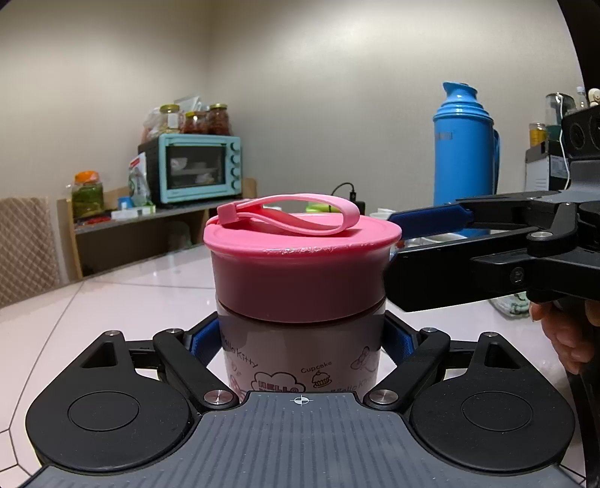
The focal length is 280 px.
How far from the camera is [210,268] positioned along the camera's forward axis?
497 millimetres

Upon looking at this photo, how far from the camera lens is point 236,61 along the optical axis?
1.220m

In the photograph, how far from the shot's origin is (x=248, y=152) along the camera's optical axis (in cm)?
130.1

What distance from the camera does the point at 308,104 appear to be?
107.6cm

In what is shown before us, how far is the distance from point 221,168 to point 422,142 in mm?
882

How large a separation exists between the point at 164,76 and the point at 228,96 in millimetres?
374

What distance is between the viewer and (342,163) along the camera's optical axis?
1.065 m

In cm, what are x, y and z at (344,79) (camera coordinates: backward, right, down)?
(-96.7, 17.0, -66.9)

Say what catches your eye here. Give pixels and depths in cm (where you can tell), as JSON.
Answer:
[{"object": "pink Hello Kitty bottle", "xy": [300, 360], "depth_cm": 9.7}, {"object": "white table", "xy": [113, 300], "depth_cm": 34.7}, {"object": "pink loop strap", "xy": [300, 214]}, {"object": "blue thermos", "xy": [465, 146], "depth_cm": 39.9}]

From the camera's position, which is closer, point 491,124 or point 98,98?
point 491,124

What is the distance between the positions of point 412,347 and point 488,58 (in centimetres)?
108.7

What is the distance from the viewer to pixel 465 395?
57 mm

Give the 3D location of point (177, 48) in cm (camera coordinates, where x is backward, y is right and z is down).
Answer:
(-114.0, -67.8, -108.2)

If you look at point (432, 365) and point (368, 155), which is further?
point (368, 155)

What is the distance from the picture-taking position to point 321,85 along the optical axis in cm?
102.5

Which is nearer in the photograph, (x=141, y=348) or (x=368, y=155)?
(x=141, y=348)

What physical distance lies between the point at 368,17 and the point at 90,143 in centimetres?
128.9

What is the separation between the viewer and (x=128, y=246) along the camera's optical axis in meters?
1.090
